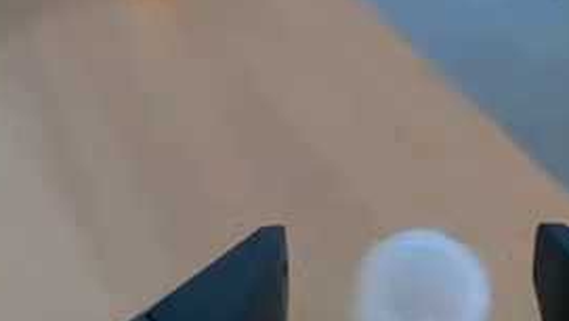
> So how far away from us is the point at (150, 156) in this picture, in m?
0.259 meters
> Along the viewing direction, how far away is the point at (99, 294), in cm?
23.1 centimeters
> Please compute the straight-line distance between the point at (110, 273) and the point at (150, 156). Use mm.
47 millimeters
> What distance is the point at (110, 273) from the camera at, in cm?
23.4 centimeters
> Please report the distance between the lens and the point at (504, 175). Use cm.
24.2 centimeters
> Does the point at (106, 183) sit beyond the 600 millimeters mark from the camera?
no
